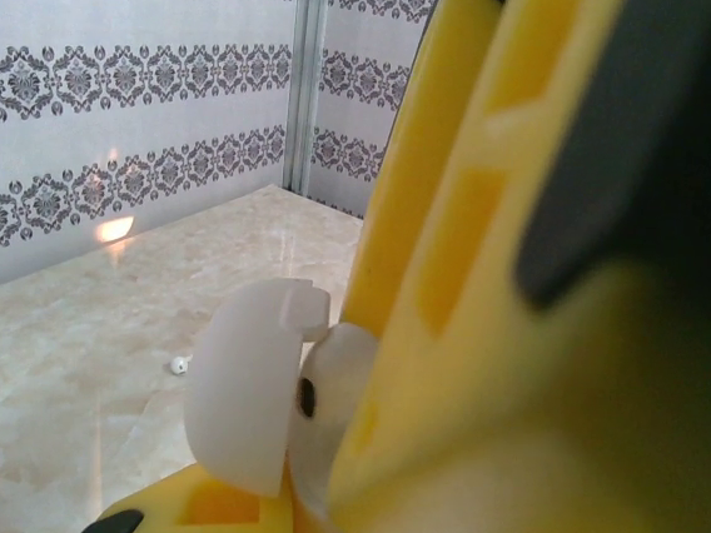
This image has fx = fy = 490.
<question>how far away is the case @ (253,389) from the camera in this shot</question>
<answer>I'd estimate 6.2 cm.</answer>
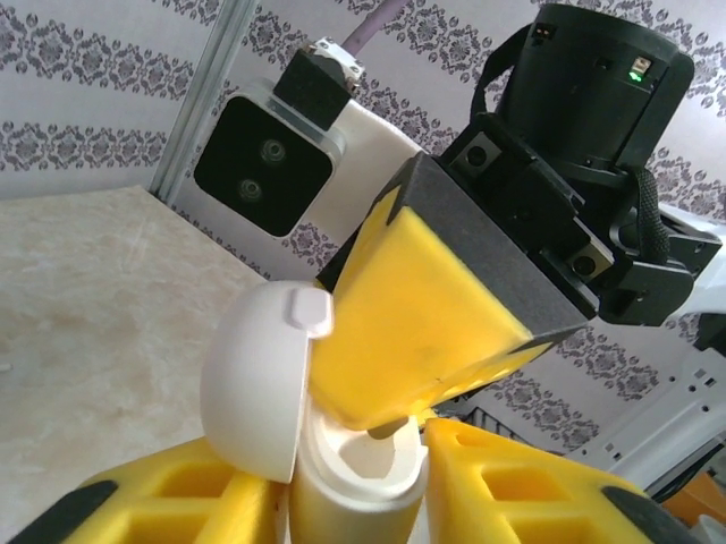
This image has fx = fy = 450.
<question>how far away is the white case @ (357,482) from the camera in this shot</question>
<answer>I'd estimate 6.6 cm.</answer>
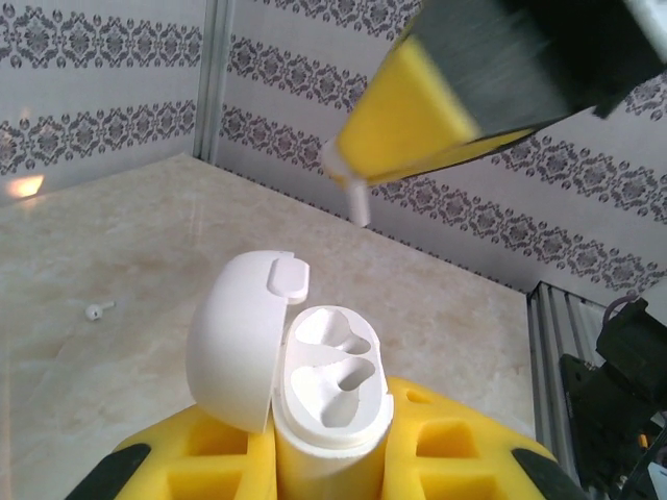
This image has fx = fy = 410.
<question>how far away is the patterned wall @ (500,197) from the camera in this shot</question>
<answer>I'd estimate 71.1 cm.</answer>
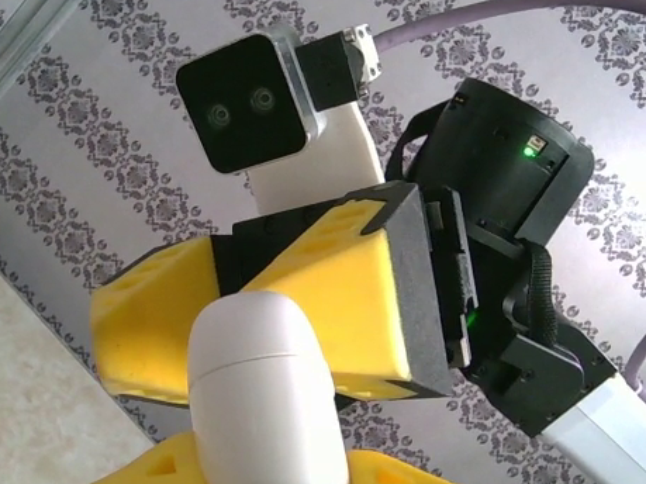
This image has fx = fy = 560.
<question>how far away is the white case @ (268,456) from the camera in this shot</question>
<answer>I'd estimate 7.0 cm.</answer>
